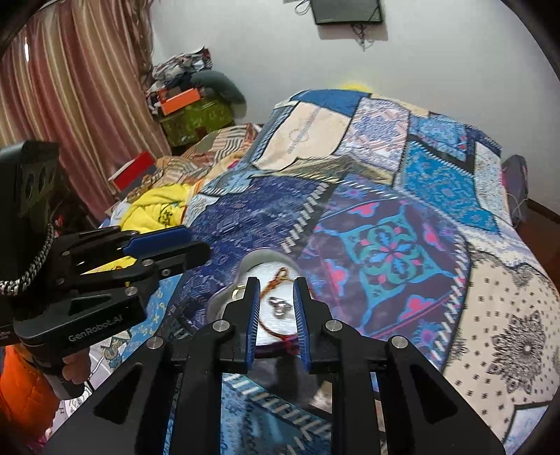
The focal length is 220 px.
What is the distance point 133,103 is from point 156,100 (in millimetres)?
222

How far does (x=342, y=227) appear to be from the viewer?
0.790ft

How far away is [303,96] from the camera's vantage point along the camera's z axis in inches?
23.75

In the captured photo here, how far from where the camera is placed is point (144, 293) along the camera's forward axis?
94 millimetres

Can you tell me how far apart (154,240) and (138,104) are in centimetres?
188.5

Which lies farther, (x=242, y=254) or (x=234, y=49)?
(x=234, y=49)

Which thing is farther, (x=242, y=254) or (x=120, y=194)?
(x=120, y=194)

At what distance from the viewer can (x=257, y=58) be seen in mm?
1174

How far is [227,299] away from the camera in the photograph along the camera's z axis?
0.194 meters

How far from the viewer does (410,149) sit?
17.32 inches

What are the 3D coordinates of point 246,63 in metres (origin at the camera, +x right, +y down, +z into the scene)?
(-0.198, -1.248, 1.238)

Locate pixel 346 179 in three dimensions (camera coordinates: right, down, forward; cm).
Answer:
(10.7, -7.6, 29.8)

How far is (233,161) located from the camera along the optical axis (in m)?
0.622

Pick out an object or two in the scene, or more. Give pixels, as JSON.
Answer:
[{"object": "bracelet", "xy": [277, 277]}]

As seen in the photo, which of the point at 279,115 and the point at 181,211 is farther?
the point at 279,115

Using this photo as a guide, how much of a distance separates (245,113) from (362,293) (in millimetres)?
1791

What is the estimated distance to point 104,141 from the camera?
4.055 feet

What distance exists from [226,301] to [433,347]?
212mm
